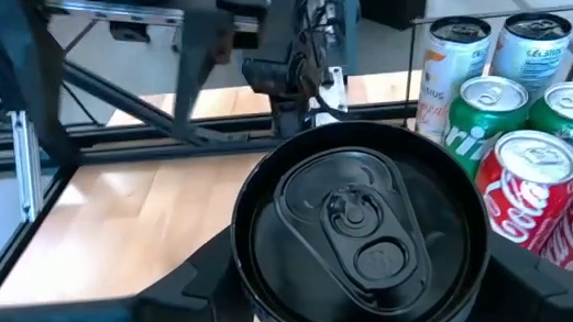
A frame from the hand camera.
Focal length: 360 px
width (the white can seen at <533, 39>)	6.0 centimeters
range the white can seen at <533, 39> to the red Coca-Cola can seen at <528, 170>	13.9 centimeters
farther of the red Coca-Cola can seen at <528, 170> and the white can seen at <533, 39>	the white can
